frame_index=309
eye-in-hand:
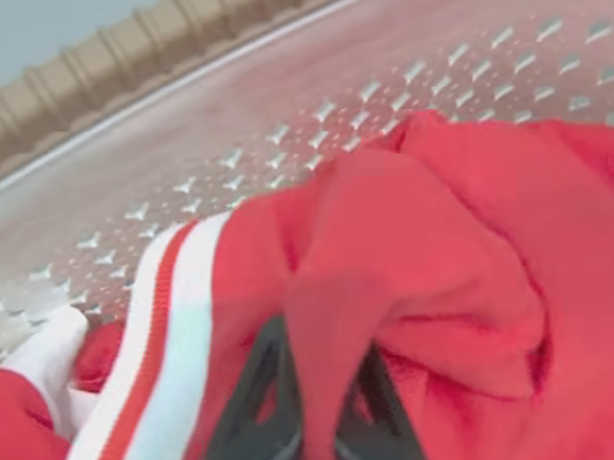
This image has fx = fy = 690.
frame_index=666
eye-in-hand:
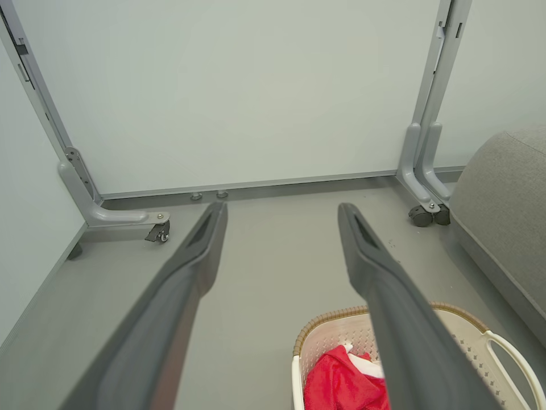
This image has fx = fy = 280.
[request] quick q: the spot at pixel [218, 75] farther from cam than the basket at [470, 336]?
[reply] yep
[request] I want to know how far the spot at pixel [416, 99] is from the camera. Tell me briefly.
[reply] The depth of the spot at pixel [416, 99] is 765 mm.
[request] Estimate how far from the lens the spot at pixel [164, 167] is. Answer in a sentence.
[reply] From the viewpoint of this photo, the spot at pixel [164, 167] is 799 mm away.
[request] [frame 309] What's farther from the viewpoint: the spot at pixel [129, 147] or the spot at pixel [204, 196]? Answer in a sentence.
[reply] Of the pair the spot at pixel [129, 147] and the spot at pixel [204, 196], the one farther out is the spot at pixel [204, 196].
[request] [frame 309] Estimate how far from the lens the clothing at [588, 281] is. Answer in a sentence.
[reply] The clothing at [588, 281] lies at roughly 147 mm from the camera.
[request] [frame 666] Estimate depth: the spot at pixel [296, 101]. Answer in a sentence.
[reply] The picture puts the spot at pixel [296, 101] at a depth of 729 mm.
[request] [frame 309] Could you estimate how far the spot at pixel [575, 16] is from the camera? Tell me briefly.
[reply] The spot at pixel [575, 16] sits 153 mm from the camera.
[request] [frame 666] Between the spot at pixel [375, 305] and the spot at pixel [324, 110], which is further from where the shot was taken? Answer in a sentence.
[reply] From the camera's viewpoint, the farther of the spot at pixel [324, 110] and the spot at pixel [375, 305] is the spot at pixel [324, 110].
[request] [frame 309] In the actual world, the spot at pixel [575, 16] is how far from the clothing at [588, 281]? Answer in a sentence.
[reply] The segment joining the spot at pixel [575, 16] and the clothing at [588, 281] has a length of 57 mm.
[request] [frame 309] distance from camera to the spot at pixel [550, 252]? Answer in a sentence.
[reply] The camera sees the spot at pixel [550, 252] at a depth of 146 mm.
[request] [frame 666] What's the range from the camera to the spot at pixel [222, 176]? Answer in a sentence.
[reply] From the lens, the spot at pixel [222, 176] is about 841 mm away.
